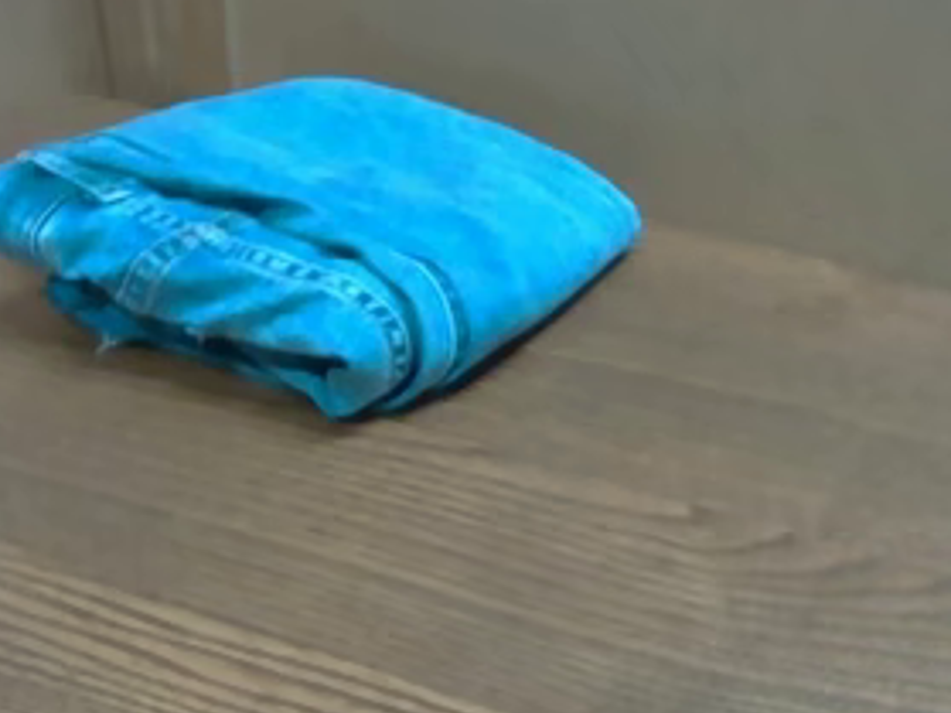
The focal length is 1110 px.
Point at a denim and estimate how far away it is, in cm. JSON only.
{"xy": [308, 230], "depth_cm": 42.8}
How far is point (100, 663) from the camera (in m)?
0.32
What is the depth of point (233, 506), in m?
0.38
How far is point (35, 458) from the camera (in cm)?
39.2
